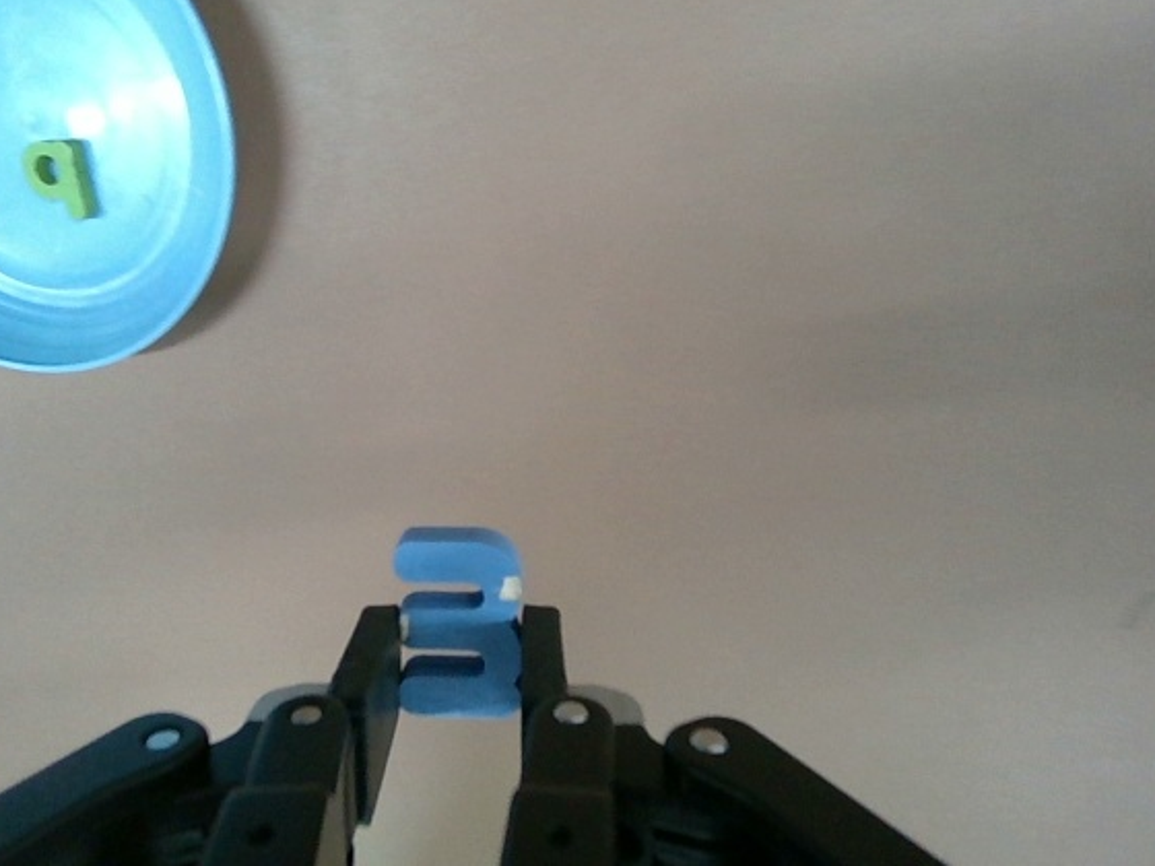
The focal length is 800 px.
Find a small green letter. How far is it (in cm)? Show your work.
Pixel: (58, 174)
Edge pixels: (51, 141), (66, 207)
Size in pixels = sqrt((66 - 51)^2 + (207 - 141)^2) = 68 px
Actual size: about 2.6 cm
Distance from the camera = focal length * actual size / size in pixels = 800 * 2.6 / 68 = 30.6 cm
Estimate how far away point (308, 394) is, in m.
0.357
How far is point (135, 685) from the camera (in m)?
0.437
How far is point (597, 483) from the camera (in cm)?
35.2
